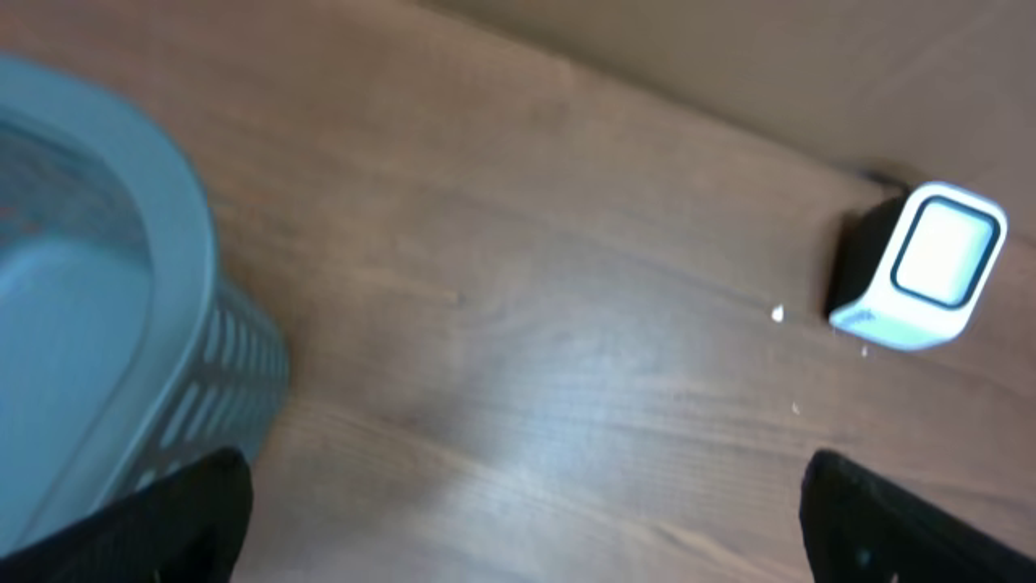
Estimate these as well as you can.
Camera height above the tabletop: 43.8 centimetres
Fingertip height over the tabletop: 33.9 centimetres
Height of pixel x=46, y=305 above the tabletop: 1.7 centimetres
